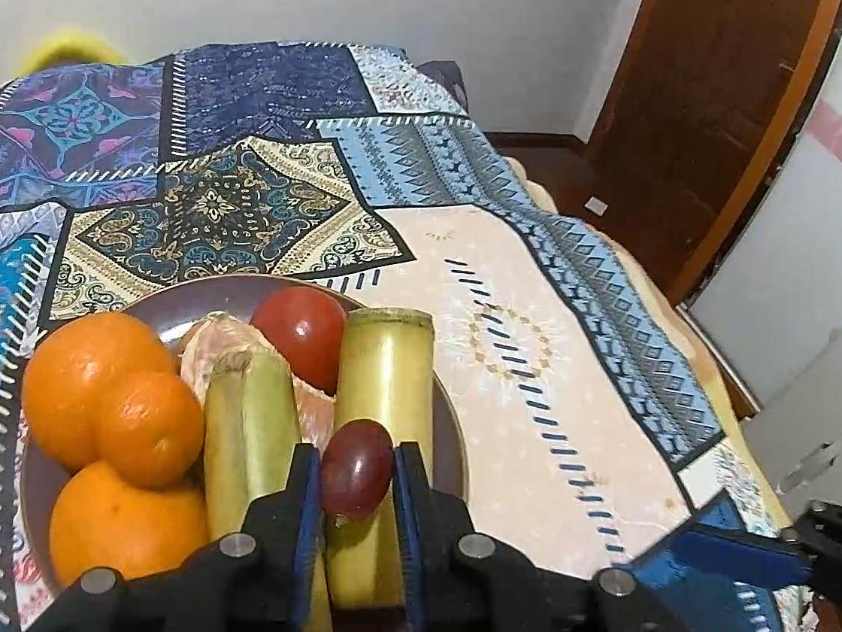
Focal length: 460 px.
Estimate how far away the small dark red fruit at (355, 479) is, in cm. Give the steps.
True size: about 2.8 cm
Edges: (352, 519), (361, 419)
Apparent size = sqrt((361 - 352)^2 + (519 - 419)^2) = 100 px
Distance from the camera = focal length * true size / apparent size = 460 * 2.8 / 100 = 12.9 cm
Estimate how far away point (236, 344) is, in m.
0.159
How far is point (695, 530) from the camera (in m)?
0.119
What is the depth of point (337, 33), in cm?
113.4
